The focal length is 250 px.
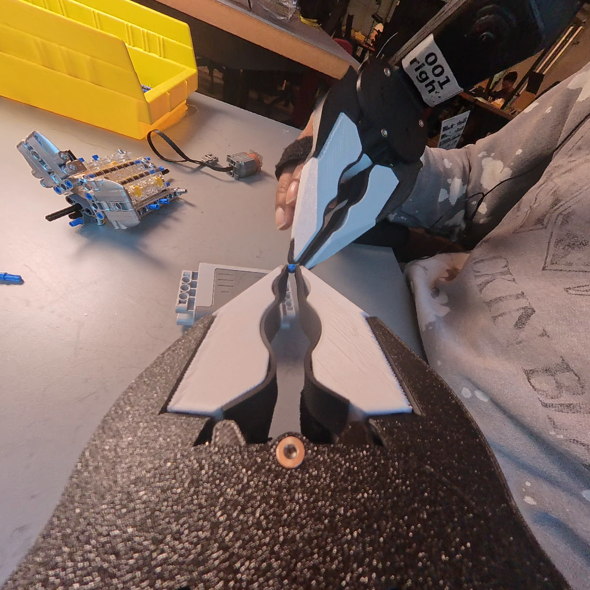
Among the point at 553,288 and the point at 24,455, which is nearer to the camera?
the point at 24,455

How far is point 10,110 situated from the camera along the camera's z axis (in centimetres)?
29.4

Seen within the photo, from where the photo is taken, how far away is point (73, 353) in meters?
0.16

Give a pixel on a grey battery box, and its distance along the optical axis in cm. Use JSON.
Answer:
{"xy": [204, 287], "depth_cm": 18.4}

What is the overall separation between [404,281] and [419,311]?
0.204 feet

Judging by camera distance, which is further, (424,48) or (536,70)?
(536,70)

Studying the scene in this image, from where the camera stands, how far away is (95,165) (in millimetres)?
220

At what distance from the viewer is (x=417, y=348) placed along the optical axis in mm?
255

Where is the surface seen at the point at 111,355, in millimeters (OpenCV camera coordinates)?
(-123, 40, 166)

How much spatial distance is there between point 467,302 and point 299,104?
1.936ft

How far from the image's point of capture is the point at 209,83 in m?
0.52

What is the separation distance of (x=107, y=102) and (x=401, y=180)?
0.36m

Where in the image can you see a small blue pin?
(290, 267)

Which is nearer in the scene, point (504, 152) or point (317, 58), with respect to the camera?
point (504, 152)

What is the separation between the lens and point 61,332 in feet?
0.54

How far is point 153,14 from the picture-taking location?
372mm

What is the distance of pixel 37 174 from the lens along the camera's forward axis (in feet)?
0.65

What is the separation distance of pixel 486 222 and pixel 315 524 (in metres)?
0.40

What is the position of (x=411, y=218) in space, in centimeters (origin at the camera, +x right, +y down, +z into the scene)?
(16.9, -11.1, 35.9)

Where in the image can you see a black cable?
(178, 149)
